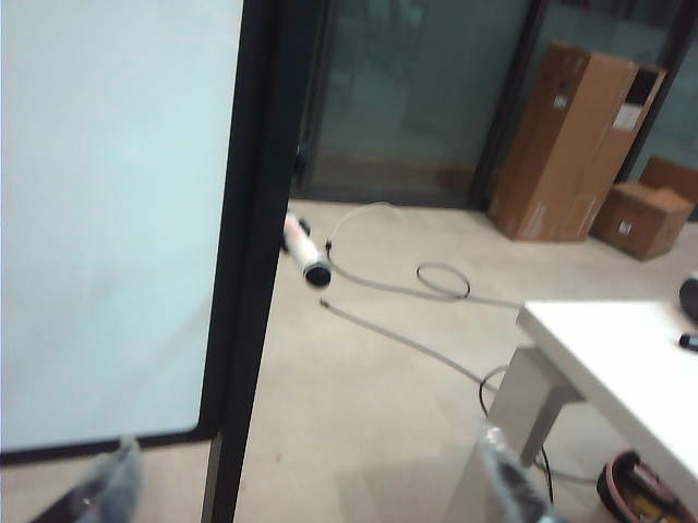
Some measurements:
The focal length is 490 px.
how far do I still have to push forward to be even with the whiteboard located at [110, 217]
(Unit: inches) Reply in plain English.
The approach-axis offset between the TCP and the whiteboard located at [110, 217] is 7.4 inches.
What's the left-right separation from the fingertips to the whiteboard located at [110, 217]? (Unit: inches) Reply in plain English.
Laterally, the whiteboard located at [110, 217] lies away from the gripper tips by 5.3 inches to the left.
